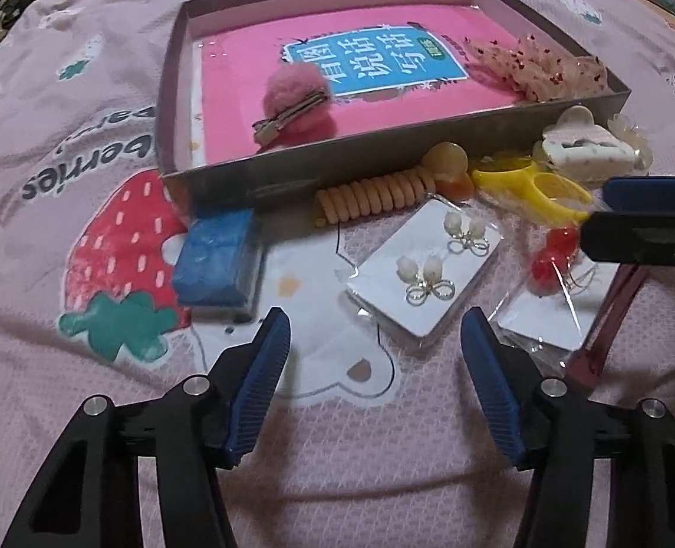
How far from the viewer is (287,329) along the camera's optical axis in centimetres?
12.5

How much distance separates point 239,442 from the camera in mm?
70

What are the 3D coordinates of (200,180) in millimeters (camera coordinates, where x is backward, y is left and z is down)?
(-141, 58, -37)

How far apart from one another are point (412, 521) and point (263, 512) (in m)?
0.054

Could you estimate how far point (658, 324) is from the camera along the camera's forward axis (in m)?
0.134

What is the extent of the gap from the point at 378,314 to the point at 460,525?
92mm

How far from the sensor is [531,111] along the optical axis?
0.158 meters

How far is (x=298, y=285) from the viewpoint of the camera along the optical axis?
0.507 ft

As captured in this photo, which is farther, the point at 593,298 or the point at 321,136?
the point at 321,136

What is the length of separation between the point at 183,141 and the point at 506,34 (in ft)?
0.989

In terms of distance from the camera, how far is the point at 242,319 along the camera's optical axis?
5.74 inches

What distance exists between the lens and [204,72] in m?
0.231

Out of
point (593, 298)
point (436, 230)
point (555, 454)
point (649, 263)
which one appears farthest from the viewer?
point (436, 230)

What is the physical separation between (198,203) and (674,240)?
18.4cm

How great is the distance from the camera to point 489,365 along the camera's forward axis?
86 mm

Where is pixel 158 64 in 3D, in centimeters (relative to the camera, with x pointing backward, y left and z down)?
(-22.5, 14.6, -15.7)

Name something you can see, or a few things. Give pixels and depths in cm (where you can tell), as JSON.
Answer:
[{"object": "pink strawberry bedspread", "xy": [20, 230]}, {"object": "pearl earring card", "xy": [424, 274], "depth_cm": 14.0}]

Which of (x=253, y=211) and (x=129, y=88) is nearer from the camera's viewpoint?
(x=253, y=211)
